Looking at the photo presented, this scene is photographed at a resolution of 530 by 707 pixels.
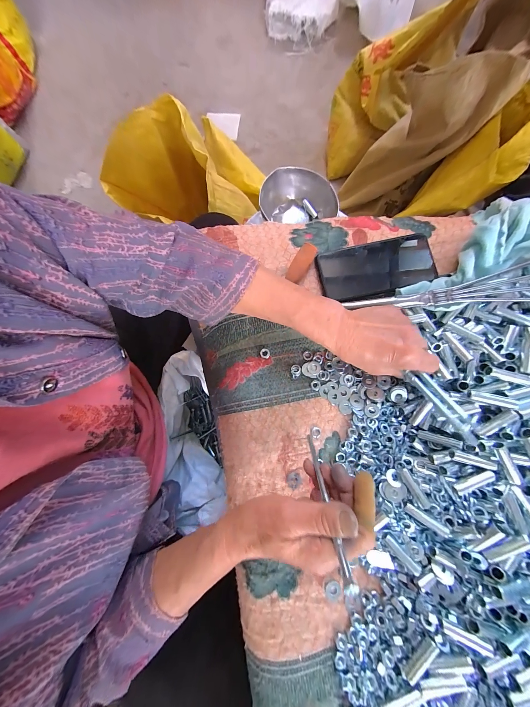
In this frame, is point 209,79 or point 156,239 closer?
point 156,239

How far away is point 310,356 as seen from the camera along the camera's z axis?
12.96 inches

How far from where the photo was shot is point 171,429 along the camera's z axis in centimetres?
46.3

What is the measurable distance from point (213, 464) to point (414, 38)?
4.217ft

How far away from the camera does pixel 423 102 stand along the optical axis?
540 mm

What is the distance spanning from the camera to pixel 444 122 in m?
0.520

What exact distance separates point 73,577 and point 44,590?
0.072 feet

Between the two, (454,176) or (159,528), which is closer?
(159,528)

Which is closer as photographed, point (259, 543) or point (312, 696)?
point (259, 543)

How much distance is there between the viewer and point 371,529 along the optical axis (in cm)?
19.3

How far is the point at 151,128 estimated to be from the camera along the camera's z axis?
499 millimetres

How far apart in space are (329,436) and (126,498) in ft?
0.789

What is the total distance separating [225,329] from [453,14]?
1.145 metres

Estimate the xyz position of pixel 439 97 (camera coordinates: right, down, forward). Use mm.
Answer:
(372, -544, 501)

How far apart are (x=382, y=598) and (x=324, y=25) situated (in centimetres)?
194.6

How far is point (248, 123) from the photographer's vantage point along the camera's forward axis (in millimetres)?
969

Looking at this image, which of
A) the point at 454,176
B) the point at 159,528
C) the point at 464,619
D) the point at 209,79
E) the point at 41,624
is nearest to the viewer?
the point at 41,624

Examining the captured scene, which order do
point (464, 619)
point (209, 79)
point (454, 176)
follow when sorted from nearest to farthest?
point (464, 619) < point (454, 176) < point (209, 79)

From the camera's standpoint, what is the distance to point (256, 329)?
333 mm

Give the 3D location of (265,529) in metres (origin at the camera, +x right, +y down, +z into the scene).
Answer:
(0.001, 0.147, 0.196)

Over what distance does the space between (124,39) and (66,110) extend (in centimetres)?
43.6

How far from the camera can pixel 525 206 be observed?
287 millimetres

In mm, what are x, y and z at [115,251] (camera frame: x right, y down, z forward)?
(-129, -87, 202)
